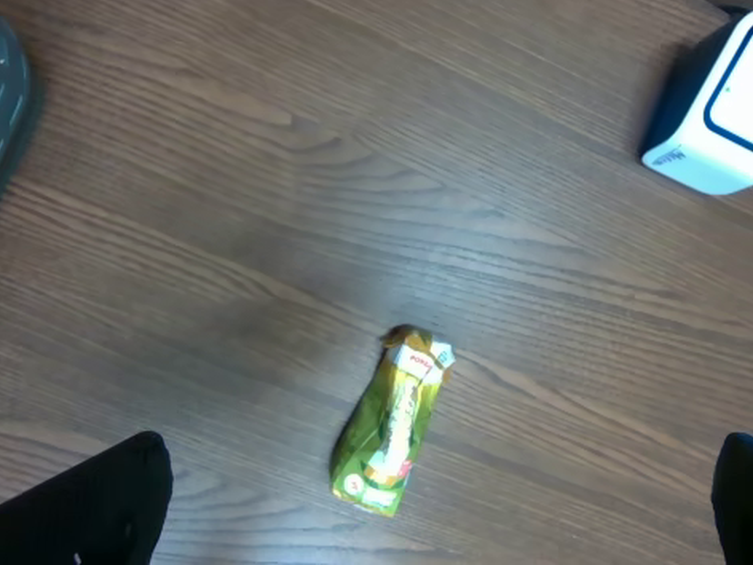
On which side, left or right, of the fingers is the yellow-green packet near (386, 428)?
left

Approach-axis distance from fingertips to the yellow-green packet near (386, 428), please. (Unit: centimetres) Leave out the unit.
22.1

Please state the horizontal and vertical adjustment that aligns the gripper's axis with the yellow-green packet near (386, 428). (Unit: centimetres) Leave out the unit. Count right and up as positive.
-3.5, -19.1

